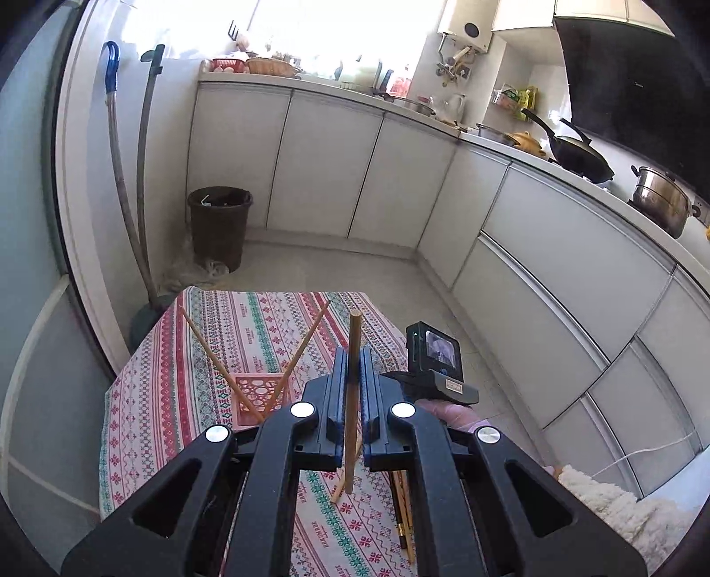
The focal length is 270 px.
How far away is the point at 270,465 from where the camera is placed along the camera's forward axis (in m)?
0.052

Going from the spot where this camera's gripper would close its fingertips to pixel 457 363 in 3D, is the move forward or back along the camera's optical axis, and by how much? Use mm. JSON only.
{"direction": "forward", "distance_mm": 223}

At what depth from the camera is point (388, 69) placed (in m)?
1.205

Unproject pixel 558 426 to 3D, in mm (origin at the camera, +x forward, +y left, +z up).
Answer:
(598, -635, -429)

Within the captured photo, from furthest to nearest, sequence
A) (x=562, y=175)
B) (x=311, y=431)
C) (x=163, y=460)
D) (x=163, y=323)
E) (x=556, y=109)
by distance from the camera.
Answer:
(x=556, y=109), (x=562, y=175), (x=163, y=323), (x=163, y=460), (x=311, y=431)

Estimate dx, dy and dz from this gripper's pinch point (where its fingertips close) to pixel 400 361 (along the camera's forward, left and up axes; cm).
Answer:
(39.8, -9.0, -10.9)

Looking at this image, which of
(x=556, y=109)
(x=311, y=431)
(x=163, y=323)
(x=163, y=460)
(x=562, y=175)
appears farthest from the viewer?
(x=556, y=109)

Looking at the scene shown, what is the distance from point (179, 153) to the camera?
31.68 inches

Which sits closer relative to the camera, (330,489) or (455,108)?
(330,489)

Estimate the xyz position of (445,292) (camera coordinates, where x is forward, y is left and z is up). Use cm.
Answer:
(127.0, -43.5, -1.4)

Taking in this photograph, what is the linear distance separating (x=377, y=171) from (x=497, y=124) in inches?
36.23

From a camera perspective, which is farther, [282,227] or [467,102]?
[467,102]

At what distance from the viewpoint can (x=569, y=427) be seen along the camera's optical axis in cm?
55.6

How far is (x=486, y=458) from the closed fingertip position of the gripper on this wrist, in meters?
0.084

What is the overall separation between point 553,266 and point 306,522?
901mm

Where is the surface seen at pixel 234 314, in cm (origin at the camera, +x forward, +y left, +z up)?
(51.1, 24.1, -4.9)

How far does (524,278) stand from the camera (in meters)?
0.812

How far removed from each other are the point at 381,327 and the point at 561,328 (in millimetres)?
575

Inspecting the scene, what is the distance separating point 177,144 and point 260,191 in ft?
1.440

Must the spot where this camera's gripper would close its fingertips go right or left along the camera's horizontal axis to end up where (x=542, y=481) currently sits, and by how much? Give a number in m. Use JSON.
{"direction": "right", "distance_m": 0.045}

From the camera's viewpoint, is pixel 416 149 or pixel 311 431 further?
pixel 416 149

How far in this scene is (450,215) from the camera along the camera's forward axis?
1.223 metres

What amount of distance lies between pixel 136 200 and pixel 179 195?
509 mm

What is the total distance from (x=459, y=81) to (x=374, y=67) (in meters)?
0.649

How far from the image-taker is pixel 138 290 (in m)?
0.630

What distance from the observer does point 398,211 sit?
1327 millimetres

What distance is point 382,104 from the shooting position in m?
0.968
